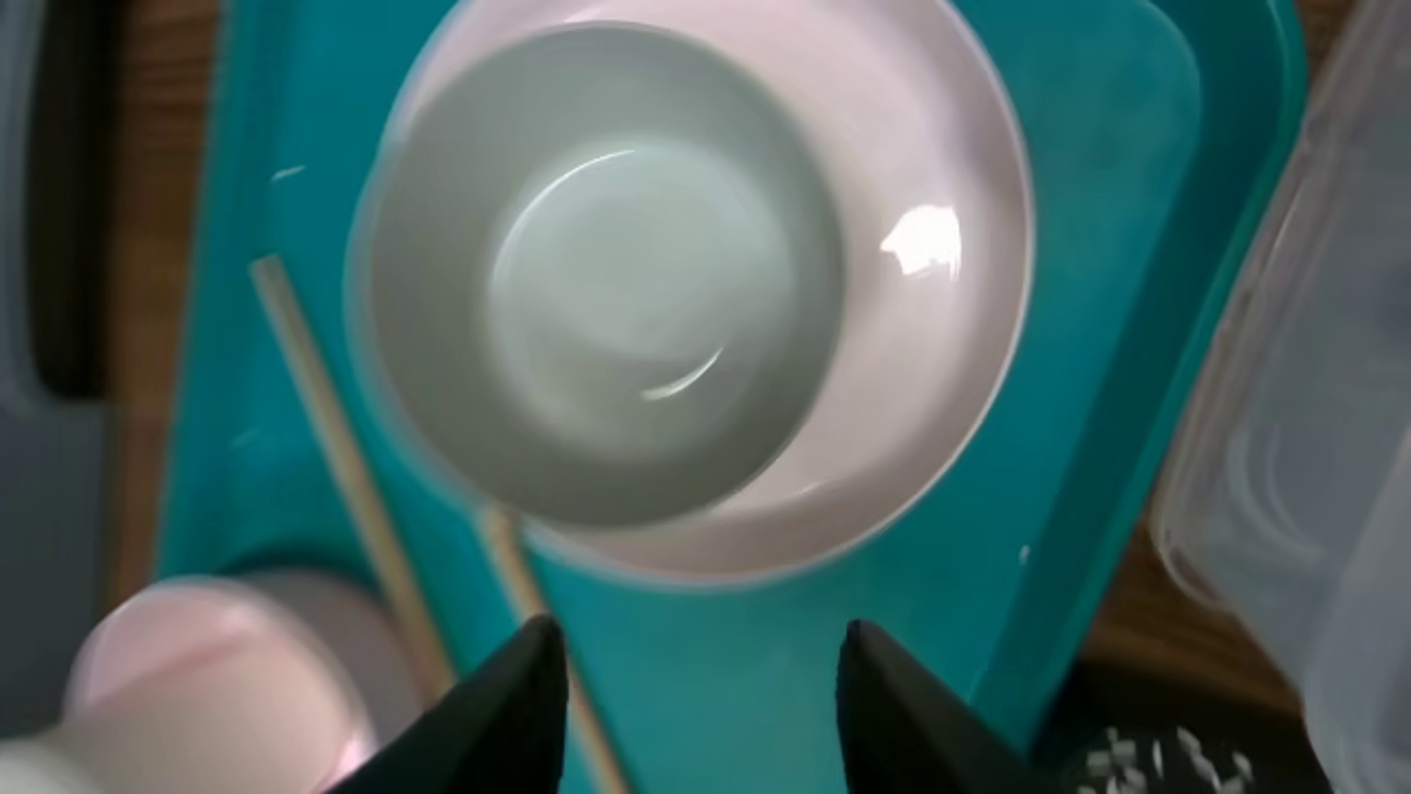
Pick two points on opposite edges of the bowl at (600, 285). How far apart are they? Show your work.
Actual size ≈ 13.0 cm
Opposite edges: (358, 275), (843, 275)
Size in pixels = 843 − 358 = 485 px
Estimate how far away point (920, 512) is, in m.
0.21
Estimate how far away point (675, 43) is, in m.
0.19
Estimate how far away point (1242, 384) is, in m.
0.18
